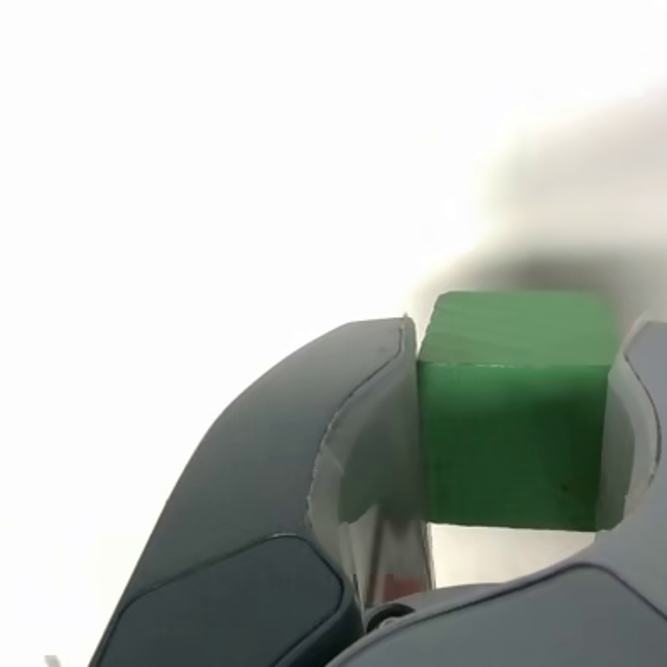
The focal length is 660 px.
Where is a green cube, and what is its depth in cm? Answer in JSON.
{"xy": [512, 363], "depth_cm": 11.5}
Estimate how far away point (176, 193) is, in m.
0.226
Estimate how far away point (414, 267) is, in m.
0.231
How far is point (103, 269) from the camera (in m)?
0.239
